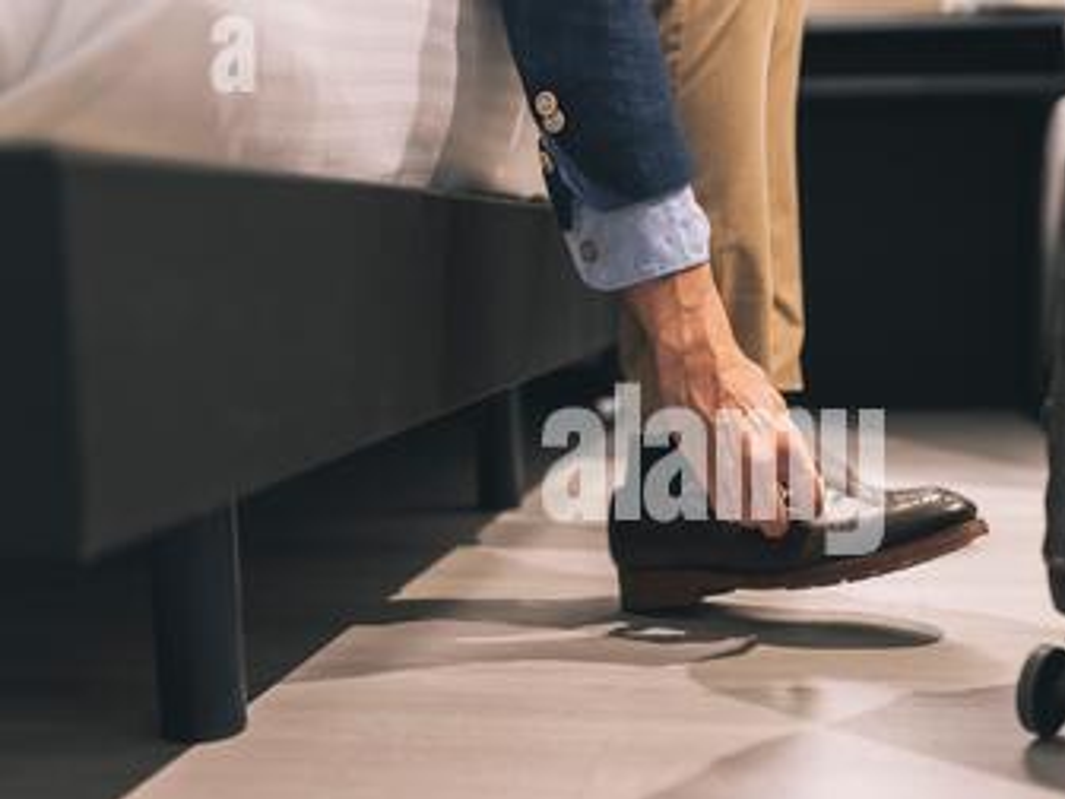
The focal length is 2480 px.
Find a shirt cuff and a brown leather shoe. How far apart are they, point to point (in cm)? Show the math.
Shirt cuff: at (638, 242), depth ~ 173.5 cm
Brown leather shoe: at (790, 556), depth ~ 188.0 cm
Offset across the image ~ 24.9 cm
Depth offset = 188.0 - 173.5 = 14.5 cm
Straight-line distance = sqrt(offset across the image**2 + depth offset**2) = sqrt(24.9**2 + 14.5**2) = 28.8 cm
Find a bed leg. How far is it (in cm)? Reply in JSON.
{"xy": [201, 629], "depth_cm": 159.5}
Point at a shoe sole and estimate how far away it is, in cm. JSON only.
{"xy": [790, 581], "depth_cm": 189.3}
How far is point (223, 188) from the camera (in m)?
1.350
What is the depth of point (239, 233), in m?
1.366
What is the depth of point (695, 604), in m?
1.956
